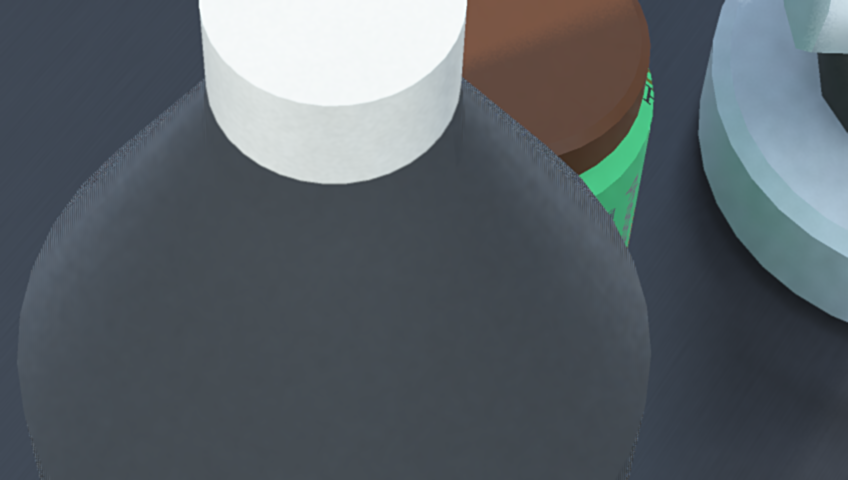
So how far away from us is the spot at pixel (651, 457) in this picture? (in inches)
~23.5 inches

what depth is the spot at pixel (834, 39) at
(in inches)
~20.9 inches

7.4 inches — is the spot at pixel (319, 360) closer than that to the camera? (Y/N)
N

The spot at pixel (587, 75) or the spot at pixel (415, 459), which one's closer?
The spot at pixel (415, 459)

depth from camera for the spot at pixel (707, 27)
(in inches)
~26.1 inches

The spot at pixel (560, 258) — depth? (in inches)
~12.7 inches

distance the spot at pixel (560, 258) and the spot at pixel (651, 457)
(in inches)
~11.1 inches

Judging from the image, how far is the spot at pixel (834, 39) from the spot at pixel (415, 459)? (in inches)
~9.7 inches

